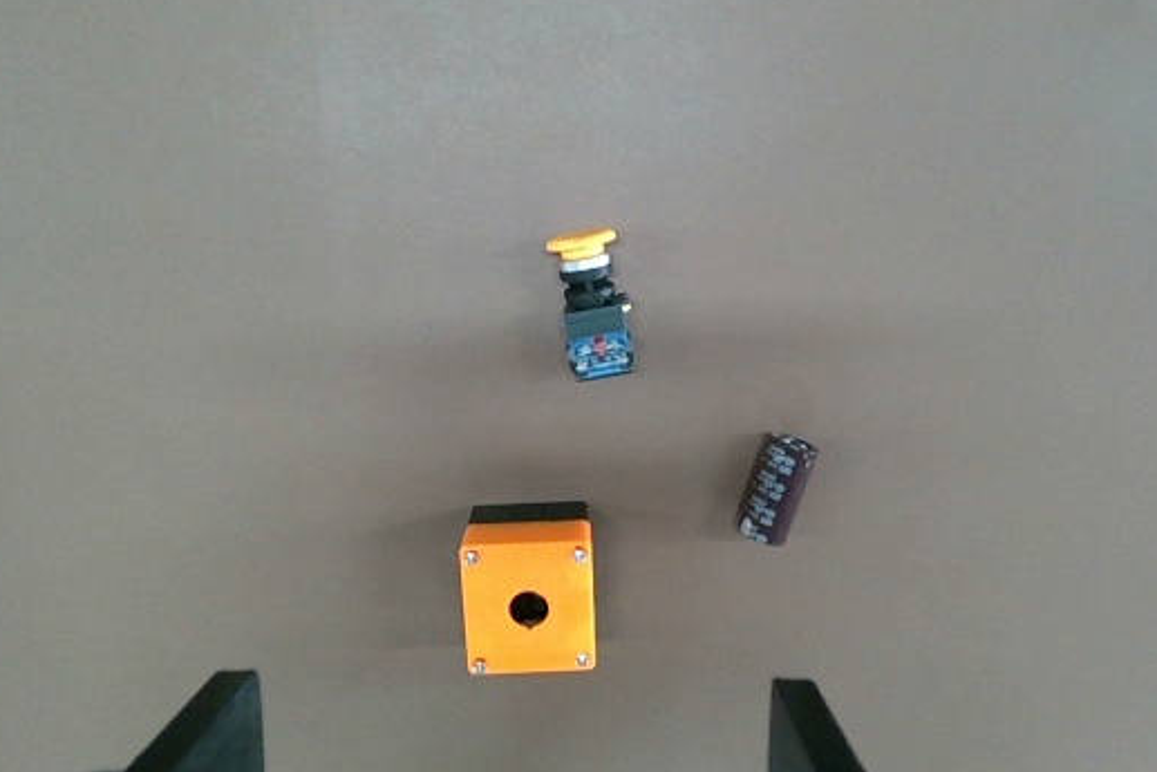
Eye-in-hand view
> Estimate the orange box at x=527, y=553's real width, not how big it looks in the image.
7.2cm
